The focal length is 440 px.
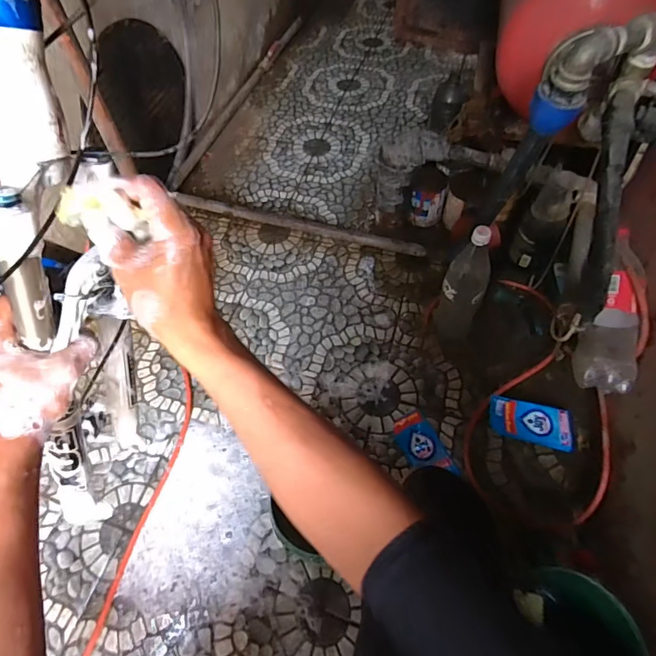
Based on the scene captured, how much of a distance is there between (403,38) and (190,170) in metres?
1.083

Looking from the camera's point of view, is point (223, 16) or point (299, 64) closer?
point (223, 16)

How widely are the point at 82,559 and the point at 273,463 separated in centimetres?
70.4

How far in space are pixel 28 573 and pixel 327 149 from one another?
136.2 cm

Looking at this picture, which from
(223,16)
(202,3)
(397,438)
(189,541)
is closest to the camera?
(189,541)

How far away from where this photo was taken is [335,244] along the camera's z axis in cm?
121.0

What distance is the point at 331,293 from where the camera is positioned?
1.135 meters

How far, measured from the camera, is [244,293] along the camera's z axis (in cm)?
114.5

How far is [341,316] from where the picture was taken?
1095 millimetres

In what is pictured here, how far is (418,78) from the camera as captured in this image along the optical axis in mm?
1621

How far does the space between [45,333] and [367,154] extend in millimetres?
1222

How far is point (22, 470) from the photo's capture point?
0.367 metres

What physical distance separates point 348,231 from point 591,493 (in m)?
0.783

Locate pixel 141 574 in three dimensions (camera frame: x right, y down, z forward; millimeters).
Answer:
(-336, 439, 823)

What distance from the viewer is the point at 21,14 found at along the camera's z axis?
290 mm

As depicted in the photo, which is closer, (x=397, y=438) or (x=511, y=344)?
(x=397, y=438)

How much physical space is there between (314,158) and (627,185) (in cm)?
86.7

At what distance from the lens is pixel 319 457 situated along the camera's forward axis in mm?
361

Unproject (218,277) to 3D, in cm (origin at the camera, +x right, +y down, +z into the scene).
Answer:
(-29.5, -14.0, 117.2)

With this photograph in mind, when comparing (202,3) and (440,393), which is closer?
(440,393)

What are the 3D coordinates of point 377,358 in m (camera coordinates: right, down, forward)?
(0.112, 0.065, 1.029)

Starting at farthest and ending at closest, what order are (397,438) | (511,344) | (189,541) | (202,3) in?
(202,3), (511,344), (397,438), (189,541)

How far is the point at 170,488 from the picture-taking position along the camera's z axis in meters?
0.894
